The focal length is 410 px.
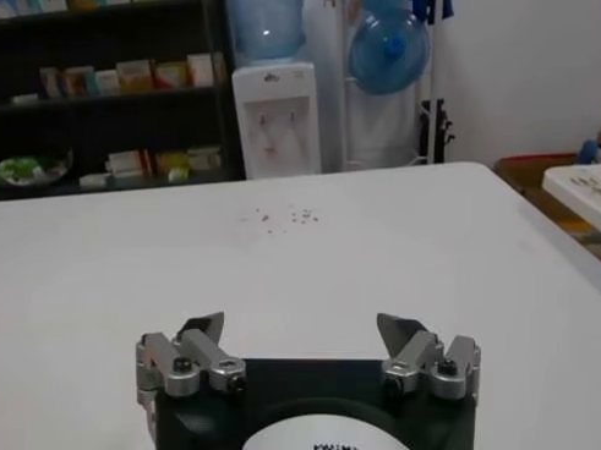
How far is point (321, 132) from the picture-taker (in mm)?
1829

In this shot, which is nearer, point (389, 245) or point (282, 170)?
point (389, 245)

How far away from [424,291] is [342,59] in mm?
1232

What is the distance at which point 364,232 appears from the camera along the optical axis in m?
0.49

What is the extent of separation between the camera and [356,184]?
62.0cm

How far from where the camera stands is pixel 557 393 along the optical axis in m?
0.27

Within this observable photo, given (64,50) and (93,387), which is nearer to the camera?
(93,387)

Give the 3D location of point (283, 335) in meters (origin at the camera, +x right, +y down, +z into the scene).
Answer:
(-0.015, 0.094, 0.341)

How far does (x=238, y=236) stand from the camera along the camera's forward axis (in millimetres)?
505

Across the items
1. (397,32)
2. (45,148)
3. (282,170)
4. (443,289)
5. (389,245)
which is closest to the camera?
(443,289)

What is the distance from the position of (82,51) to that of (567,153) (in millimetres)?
2187

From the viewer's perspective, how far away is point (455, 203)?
53.4 cm

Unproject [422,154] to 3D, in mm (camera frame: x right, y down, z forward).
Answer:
(528, -305, 1786)

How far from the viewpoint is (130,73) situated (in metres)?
1.65

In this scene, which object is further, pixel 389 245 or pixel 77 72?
pixel 77 72

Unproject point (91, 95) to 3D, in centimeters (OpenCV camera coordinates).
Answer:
(-86.6, -53.3, 163.3)

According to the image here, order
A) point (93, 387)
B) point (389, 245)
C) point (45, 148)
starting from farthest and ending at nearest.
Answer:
1. point (45, 148)
2. point (389, 245)
3. point (93, 387)

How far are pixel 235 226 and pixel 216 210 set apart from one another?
0.216ft

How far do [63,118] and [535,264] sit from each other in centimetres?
200.1

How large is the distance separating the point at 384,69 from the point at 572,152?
1.10 m

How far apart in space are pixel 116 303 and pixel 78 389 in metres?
0.11

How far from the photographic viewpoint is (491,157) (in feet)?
6.19

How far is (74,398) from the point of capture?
296 mm
